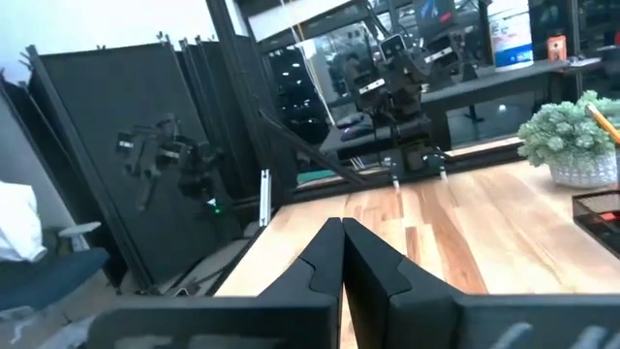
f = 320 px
If I'm looking through this camera, how far away is the spot at pixel (x=595, y=43)?
Answer: around 2409 mm
which of the spot at pixel (x=407, y=147) and the spot at pixel (x=513, y=71) does the camera see from farther away
Answer: the spot at pixel (x=513, y=71)
What distance separates the spot at pixel (x=112, y=265) from the camera?
Answer: around 2336 mm
When you look at this picture and think about how far things are from the camera, which would you say is nearer, the spot at pixel (x=142, y=51) or the spot at pixel (x=241, y=87)?
Answer: the spot at pixel (x=241, y=87)
Can you tell if the spot at pixel (x=530, y=287) is more than 600 mm away from the camera?
Answer: no
Say how far the spot at pixel (x=241, y=87) is from the spot at pixel (x=142, y=51).
Answer: around 1986 mm
